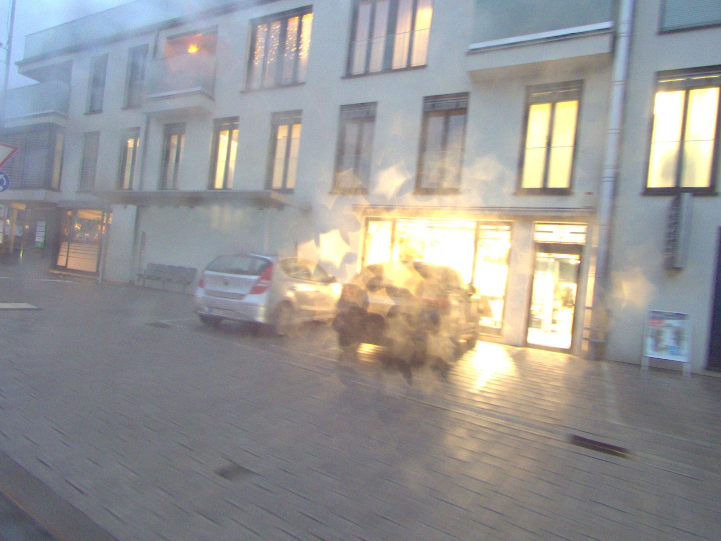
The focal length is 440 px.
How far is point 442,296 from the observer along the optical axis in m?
6.18

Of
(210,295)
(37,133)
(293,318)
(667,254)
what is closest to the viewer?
(210,295)

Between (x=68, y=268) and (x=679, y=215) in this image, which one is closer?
(x=679, y=215)

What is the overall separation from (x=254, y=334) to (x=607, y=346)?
7056 mm

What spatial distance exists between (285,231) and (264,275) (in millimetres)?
5856

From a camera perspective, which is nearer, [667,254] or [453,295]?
[453,295]

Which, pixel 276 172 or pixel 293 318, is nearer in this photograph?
pixel 293 318

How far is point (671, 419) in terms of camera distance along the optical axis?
17.3 feet

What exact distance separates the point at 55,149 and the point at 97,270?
5556mm

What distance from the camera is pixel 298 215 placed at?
13201 millimetres

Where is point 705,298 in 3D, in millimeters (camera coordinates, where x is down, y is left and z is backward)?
(524, -6609, -8703)

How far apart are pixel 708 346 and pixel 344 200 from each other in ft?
28.7

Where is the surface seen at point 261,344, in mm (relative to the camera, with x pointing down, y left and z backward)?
(1185, 1652, -7312)

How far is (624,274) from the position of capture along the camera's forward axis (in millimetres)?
9358

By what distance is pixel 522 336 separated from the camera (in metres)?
10.1

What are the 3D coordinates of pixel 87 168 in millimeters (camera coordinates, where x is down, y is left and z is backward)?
(-4110, 11504, -18542)

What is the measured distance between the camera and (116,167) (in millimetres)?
17343

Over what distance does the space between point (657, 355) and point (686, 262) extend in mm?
1797

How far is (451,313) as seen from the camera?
6044 millimetres

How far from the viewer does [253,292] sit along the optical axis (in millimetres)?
7566

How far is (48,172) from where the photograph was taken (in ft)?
61.0

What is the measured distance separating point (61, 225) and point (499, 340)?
18925 millimetres

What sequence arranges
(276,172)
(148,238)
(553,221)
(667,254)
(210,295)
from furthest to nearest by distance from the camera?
(148,238) → (276,172) → (553,221) → (667,254) → (210,295)
